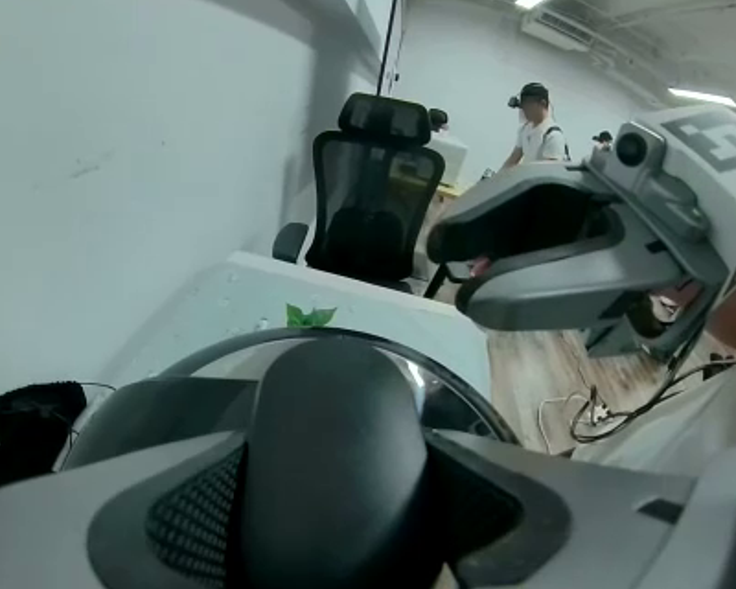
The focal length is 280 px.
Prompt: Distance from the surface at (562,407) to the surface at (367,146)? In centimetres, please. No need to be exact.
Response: Around 177 centimetres.

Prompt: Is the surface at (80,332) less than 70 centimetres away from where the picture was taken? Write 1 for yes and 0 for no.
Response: 1

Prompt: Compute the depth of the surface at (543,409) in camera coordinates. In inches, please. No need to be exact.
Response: Around 56 inches.

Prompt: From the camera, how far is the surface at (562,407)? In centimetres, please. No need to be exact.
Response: Around 145 centimetres.

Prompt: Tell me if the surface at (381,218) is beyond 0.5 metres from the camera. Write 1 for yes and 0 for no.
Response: 1

